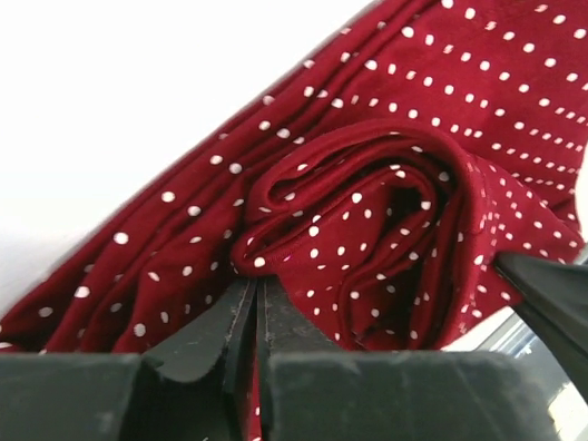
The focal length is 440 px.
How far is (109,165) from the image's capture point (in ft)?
0.342

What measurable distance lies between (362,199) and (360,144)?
0.020 m

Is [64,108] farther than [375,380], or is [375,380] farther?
[64,108]

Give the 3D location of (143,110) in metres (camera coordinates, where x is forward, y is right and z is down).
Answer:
(0.103, -0.036, -0.026)

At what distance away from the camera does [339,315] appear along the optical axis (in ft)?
0.584

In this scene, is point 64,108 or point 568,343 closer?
point 64,108

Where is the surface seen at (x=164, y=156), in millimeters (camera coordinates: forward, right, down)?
(113, -34, -17)

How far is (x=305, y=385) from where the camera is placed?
32 mm

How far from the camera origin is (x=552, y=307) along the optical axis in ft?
0.654

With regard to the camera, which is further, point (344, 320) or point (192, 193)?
point (344, 320)

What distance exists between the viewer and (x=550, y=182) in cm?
22.8

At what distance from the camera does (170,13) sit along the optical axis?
3.85 inches

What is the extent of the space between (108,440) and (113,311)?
0.094 metres

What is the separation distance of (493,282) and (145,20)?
20.3cm

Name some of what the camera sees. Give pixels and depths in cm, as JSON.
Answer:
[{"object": "red skirt", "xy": [360, 214], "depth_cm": 15.5}]

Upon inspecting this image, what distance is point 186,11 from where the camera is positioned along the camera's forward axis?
0.327 ft

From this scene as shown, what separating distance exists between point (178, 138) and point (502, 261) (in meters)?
0.178

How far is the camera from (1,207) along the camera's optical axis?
92 millimetres
